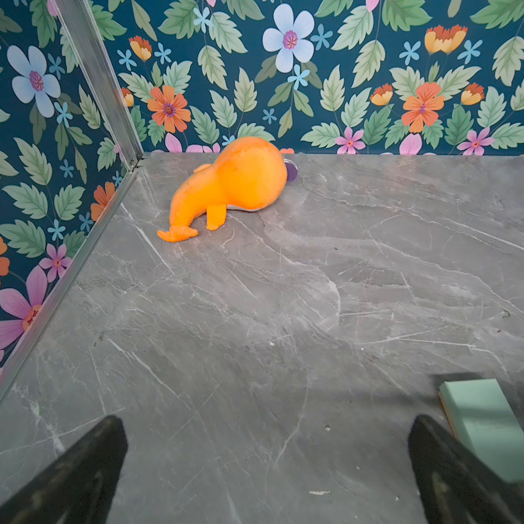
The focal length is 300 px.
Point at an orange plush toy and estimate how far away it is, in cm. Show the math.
Pixel: (243, 180)
Edges: (163, 239), (279, 151)
Size in pixels = sqrt((279 - 163)^2 + (239 - 151)^2) = 146 px
Actual size ≈ 22.0 cm
Distance = focal length * actual size / size in pixels = 300 * 22.0 / 146 = 45.2 cm
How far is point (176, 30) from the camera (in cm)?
49.8
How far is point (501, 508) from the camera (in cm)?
6.6
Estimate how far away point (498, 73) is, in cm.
48.6
